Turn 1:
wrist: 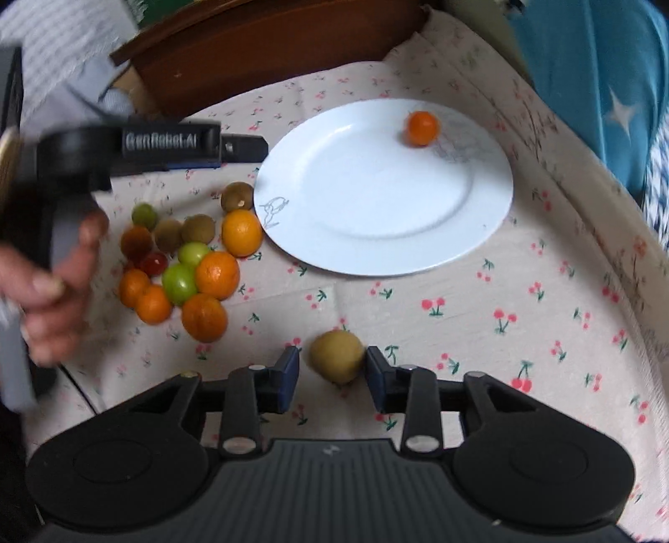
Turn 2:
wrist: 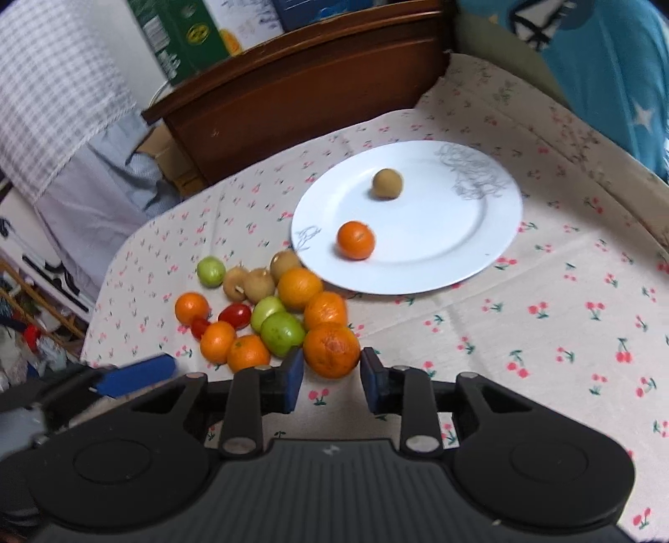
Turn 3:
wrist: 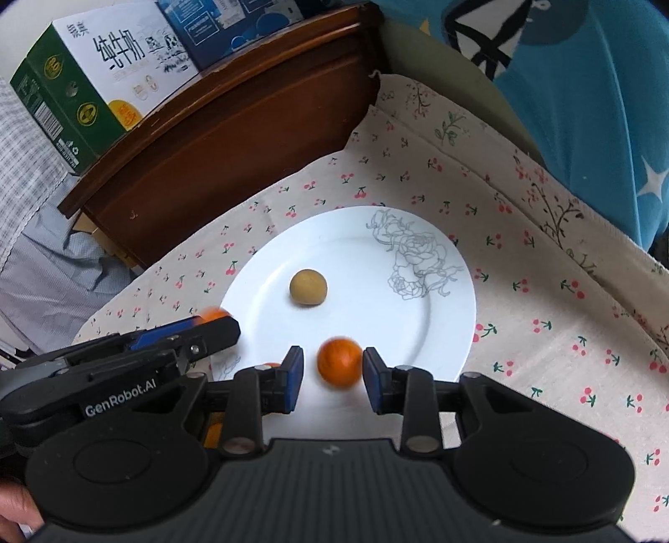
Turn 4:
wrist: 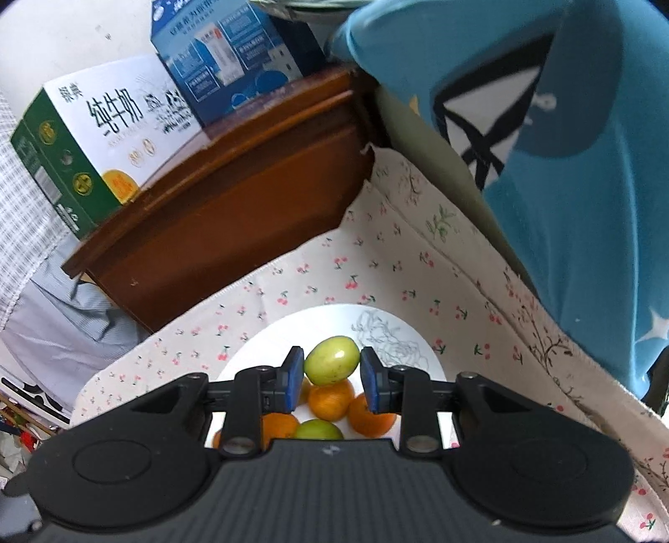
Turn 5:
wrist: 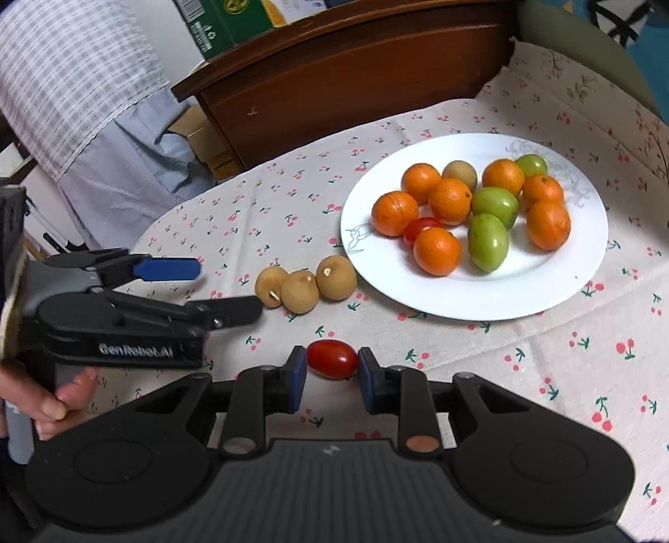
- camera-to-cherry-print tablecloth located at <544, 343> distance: 136 mm
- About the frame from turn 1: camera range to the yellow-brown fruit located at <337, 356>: 144 mm
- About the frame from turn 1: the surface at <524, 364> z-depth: 145 mm
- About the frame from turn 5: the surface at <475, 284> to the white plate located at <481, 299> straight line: 12 mm
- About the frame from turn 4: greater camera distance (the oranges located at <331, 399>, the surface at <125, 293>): the surface at <125, 293>
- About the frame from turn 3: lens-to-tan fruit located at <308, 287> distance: 229 mm
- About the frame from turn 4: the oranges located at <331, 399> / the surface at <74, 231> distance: 401 mm
